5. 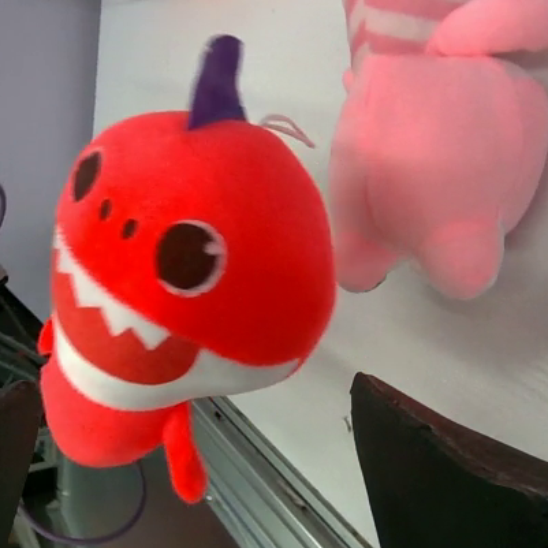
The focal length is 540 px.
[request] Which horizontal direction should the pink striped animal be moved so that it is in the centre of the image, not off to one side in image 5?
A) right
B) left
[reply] B)
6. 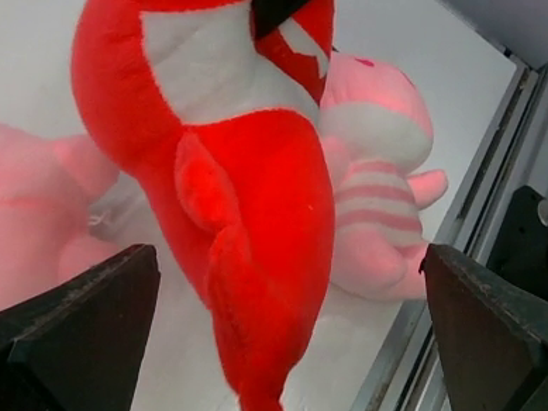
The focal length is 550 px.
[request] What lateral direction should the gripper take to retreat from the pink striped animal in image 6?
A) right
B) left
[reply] B)
